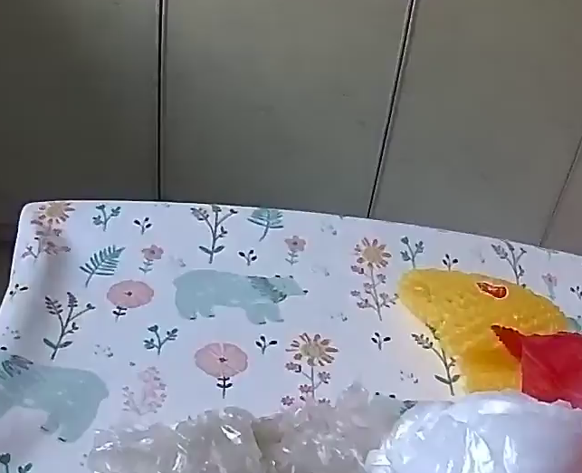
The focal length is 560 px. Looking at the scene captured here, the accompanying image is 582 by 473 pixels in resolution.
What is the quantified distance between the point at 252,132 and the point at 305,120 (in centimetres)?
9.5

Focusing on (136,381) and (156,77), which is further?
(156,77)

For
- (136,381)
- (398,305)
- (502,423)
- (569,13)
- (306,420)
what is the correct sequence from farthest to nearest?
(569,13)
(398,305)
(136,381)
(306,420)
(502,423)

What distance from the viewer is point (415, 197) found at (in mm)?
1081

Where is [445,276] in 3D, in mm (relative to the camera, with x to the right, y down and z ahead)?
(74, 17, 263)

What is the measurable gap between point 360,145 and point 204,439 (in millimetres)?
907

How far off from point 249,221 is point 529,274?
0.17m

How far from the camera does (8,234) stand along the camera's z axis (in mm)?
1047

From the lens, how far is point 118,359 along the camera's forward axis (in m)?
0.23

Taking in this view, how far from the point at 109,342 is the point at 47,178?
2.813 ft

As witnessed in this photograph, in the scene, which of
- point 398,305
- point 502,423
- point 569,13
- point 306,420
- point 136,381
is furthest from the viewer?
point 569,13

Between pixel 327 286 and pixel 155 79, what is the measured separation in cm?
73.7

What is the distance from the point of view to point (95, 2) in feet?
2.71

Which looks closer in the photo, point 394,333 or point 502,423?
point 502,423

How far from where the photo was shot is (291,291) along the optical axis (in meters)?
0.28

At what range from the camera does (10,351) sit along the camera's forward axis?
0.21 m

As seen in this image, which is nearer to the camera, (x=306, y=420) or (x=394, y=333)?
(x=306, y=420)

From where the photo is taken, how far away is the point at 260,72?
36.41 inches

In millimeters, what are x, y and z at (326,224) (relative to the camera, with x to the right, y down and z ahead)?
(20, -7, 322)

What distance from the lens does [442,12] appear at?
0.88 m

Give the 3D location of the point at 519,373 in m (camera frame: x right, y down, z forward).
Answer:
(0.105, 0.057, 0.236)

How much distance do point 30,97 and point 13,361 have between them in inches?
32.48

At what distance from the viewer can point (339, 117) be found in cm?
98.1
